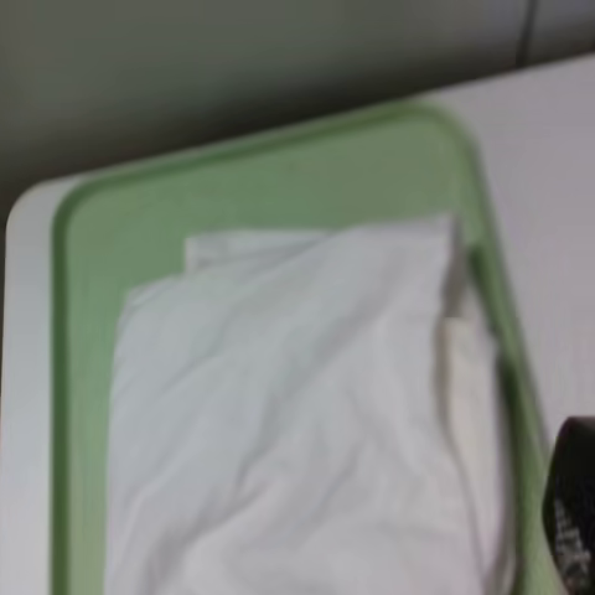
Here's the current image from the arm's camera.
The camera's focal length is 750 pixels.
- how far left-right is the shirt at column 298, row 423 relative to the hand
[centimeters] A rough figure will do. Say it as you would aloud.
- Right: five centimetres
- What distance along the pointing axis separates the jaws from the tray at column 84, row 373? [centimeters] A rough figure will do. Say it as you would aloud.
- Twenty-nine centimetres
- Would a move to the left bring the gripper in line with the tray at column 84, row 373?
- Yes
